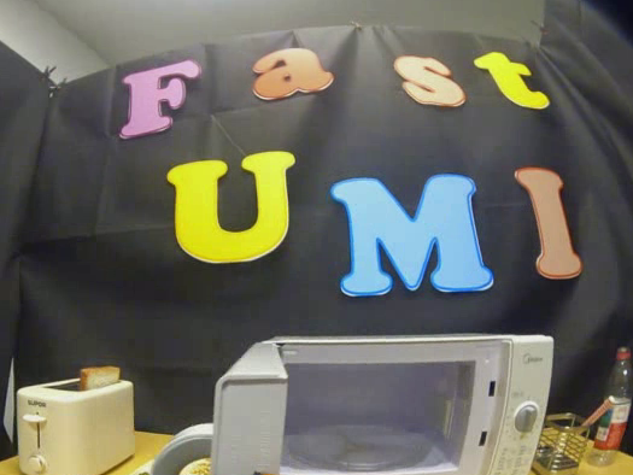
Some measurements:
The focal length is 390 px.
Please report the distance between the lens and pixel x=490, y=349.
46.0 cm
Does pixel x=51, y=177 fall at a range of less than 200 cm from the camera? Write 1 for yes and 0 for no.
1
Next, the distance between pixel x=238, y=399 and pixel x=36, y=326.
95.2 cm
